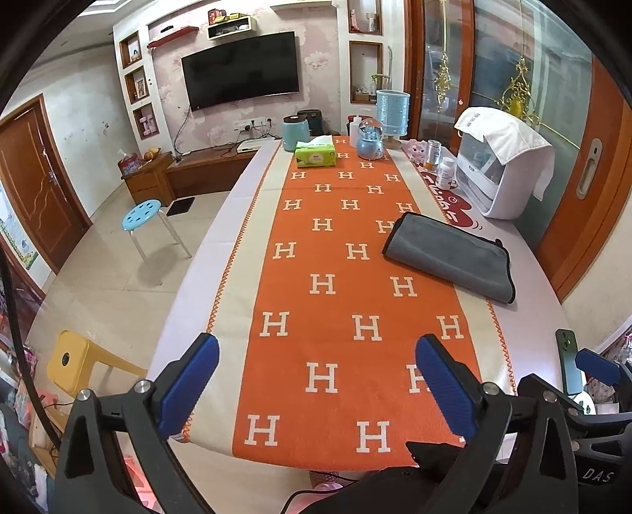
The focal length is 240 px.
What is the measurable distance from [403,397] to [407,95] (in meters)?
0.984

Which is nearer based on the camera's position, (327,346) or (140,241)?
(327,346)

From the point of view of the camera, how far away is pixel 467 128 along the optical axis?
52.5 cm

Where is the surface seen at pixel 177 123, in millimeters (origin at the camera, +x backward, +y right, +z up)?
(-1955, -1472, 1545)

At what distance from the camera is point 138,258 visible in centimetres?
168.3

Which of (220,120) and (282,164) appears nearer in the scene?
(282,164)

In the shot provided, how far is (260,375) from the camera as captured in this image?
1.082ft

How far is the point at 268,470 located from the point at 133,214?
1610 millimetres

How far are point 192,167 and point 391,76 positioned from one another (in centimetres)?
202.0

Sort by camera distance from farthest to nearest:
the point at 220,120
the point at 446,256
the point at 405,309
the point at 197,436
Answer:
the point at 220,120
the point at 446,256
the point at 405,309
the point at 197,436

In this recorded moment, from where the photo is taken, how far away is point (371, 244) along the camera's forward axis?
19.95 inches

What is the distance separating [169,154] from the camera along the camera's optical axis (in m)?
2.041

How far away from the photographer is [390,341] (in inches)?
14.03

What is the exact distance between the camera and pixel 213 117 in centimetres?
196.9

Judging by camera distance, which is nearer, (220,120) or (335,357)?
(335,357)

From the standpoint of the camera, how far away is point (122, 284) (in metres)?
1.506

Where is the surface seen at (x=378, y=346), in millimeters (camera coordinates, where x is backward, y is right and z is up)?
(-353, 99, -122)

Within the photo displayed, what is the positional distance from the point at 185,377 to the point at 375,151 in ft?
2.904

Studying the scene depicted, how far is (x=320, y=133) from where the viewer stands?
6.404 feet

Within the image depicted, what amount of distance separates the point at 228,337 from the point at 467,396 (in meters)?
0.374

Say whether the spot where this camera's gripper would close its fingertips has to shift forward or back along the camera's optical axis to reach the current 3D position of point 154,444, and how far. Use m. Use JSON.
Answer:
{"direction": "back", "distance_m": 0.089}

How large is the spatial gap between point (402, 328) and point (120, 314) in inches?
71.97

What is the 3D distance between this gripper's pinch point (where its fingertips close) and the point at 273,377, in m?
0.241

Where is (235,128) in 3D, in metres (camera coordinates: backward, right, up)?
(-2.079, -0.805, 1.410)

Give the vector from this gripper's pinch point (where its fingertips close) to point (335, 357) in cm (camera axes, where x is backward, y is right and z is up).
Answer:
(-21.6, 3.2, -9.9)

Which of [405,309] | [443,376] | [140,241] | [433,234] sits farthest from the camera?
[140,241]

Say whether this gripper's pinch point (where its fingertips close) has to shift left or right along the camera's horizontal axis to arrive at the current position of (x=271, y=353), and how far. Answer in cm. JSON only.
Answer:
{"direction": "left", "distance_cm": 6.7}
